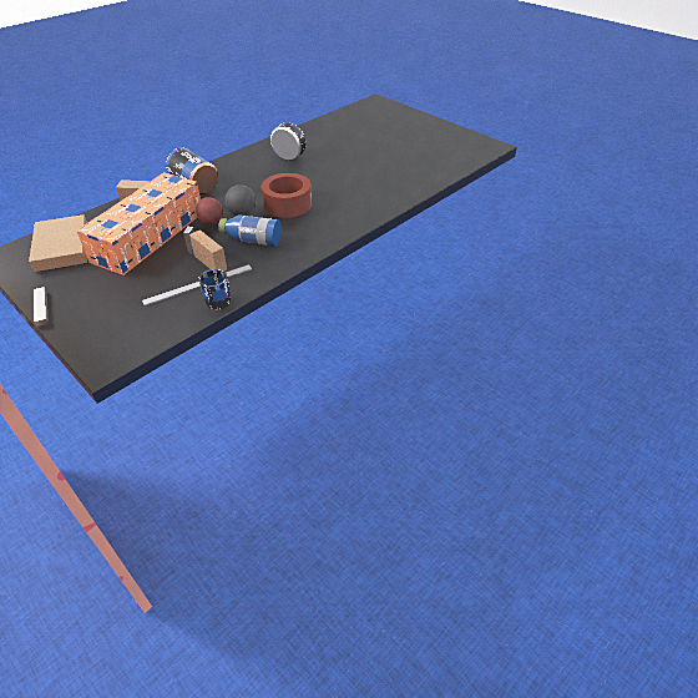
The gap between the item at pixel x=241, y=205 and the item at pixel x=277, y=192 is 18 millimeters.
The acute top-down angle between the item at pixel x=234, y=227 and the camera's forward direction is 76 deg.
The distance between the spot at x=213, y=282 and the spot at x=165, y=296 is 98 millimeters.
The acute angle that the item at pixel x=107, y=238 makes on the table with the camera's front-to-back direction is 27 deg.
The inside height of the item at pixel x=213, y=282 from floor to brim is 52 millimeters.
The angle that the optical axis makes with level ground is 45 deg.
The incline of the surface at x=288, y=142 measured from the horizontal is 90 deg.
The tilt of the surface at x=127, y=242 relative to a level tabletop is 90 deg.
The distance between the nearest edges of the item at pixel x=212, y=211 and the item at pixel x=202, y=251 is 78 millimeters.
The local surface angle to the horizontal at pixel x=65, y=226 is 0 deg.
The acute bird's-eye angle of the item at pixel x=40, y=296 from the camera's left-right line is 68 deg.
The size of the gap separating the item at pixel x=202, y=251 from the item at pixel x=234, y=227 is 47 millimeters.
